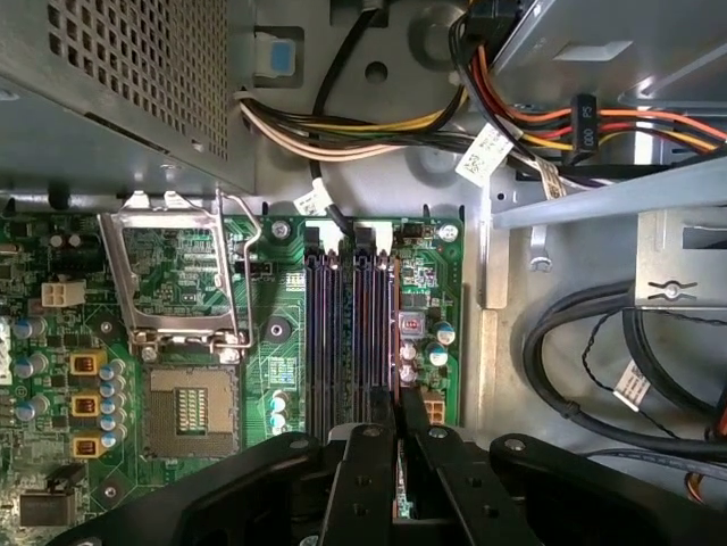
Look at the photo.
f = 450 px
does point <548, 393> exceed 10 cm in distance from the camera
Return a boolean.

true

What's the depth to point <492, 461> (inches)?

4.2 in, roughly.

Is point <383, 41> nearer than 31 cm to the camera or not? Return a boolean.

true

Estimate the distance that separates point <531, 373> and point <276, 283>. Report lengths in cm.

Around 12.3 cm, point to point.

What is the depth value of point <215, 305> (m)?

Somewhere near 0.193 m.

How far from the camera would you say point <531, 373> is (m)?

It's roughly 0.207 m from the lens.

